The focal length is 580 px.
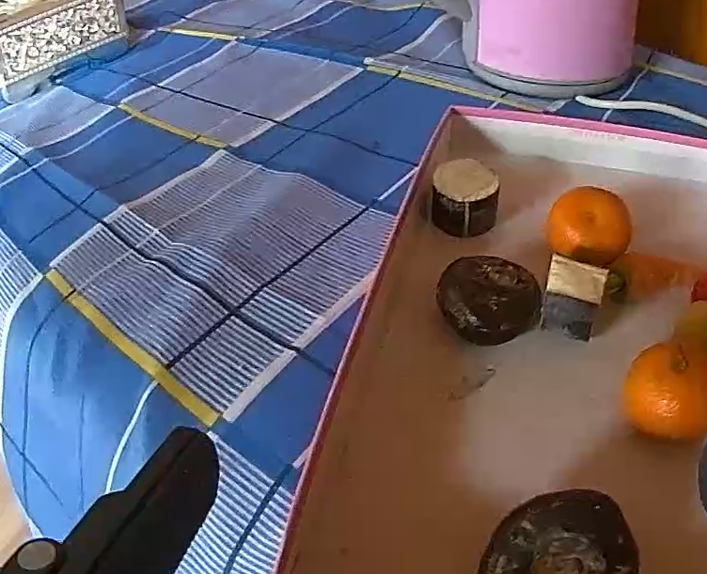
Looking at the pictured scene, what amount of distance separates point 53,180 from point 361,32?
33.7 cm

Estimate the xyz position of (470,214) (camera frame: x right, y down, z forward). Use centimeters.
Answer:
(5.8, -3.6, 28.2)

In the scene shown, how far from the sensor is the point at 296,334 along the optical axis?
0.255m

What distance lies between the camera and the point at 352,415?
0.212 meters

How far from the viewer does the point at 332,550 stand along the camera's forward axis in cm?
18.1

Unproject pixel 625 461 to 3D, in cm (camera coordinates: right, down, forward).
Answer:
(9.9, 6.7, 19.1)

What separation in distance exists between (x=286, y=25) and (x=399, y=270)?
439 mm

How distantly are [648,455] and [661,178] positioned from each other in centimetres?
19.9

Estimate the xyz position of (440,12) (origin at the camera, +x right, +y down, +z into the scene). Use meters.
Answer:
(0.084, -0.291, 0.559)

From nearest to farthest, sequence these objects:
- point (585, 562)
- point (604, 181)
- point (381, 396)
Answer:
point (585, 562), point (381, 396), point (604, 181)

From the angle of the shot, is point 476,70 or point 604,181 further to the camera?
point 476,70

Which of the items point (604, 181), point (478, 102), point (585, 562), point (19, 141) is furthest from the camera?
point (19, 141)

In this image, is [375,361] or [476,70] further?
[476,70]

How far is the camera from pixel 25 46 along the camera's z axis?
1.684 ft

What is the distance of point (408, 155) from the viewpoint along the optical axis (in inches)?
14.44

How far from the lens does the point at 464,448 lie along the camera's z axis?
0.205 metres

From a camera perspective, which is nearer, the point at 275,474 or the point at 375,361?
the point at 275,474

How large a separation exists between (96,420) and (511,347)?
0.191 meters

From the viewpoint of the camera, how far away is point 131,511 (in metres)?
0.083

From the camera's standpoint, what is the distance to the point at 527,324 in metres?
0.240

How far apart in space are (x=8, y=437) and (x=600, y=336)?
33.8 centimetres

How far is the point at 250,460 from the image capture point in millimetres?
212

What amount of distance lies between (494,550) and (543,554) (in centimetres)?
1.5
